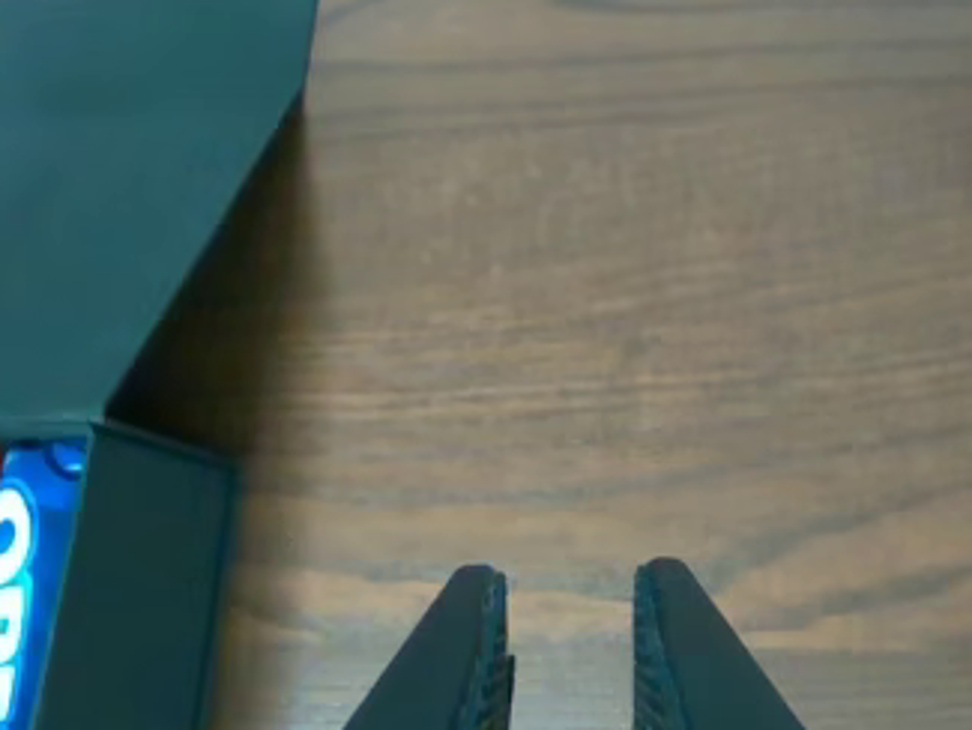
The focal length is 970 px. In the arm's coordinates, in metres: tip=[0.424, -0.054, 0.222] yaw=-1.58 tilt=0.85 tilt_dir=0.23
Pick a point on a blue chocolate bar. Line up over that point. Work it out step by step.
Blue chocolate bar: pixel (4, 632)
Spot straight below the gripper: (747, 663)
Error right in the picture ≈ -0.213 m
Error up in the picture ≈ 0.006 m
Picture right, in the arm's axes = (cos(yaw), sin(yaw)) = (cos(-1.58), sin(-1.58)) = (-0.009, -1.000)
Picture up, in the arm's axes = (-sin(yaw), cos(yaw)) = (1.000, -0.009)
Move = error right * picture right + error up * picture up = -0.213 * (-0.009, -1.000) + 0.006 * (1.000, -0.009) = (0.008, 0.213) m
Goal = tip + move = (0.424, -0.054) + (0.008, 0.213) = (0.432, 0.159) m
Distance to move = sqrt(0.008^2 + 0.213^2) = 0.213 m
Lined up before moving (within 0.02 m)? 0.213 >= 0.02, so no
